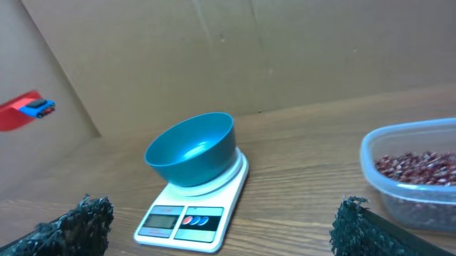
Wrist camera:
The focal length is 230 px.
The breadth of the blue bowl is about 13.8 centimetres.
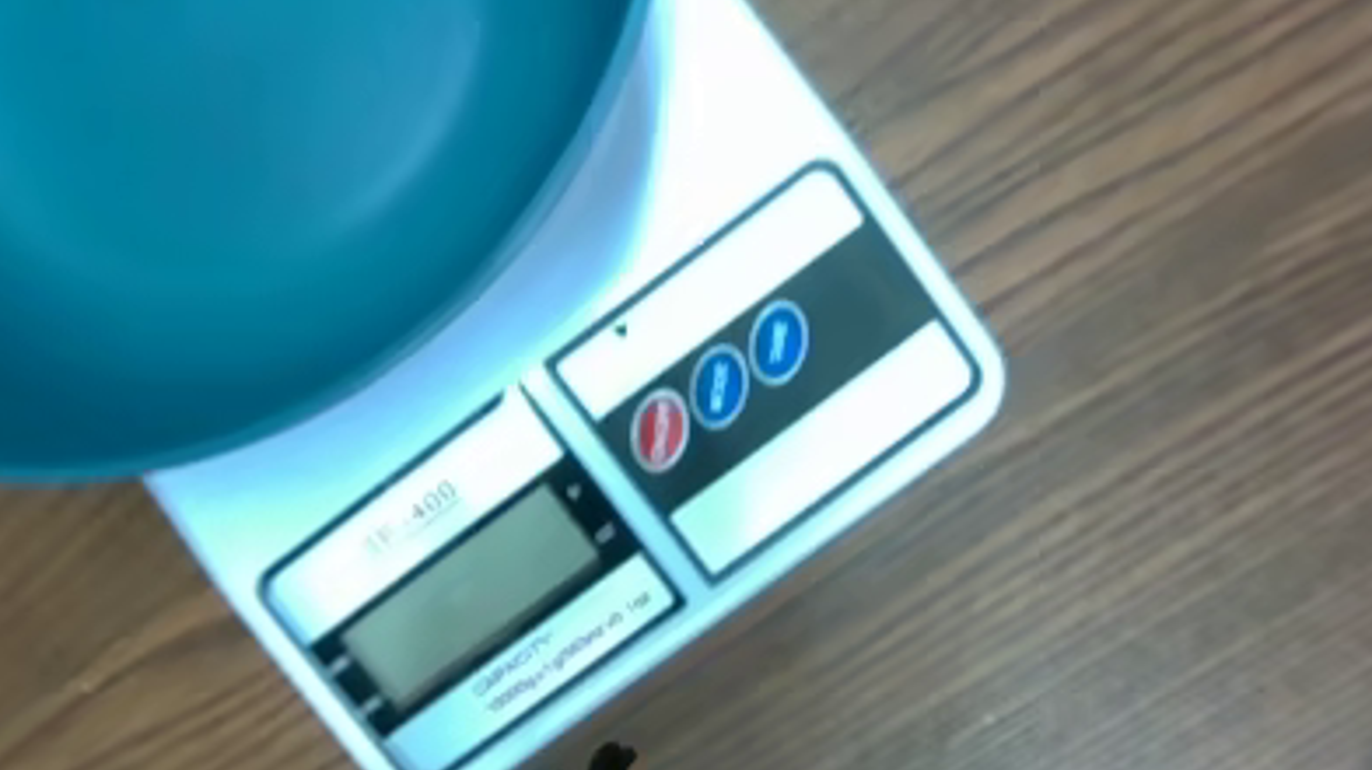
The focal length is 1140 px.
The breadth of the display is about 2.0 centimetres.
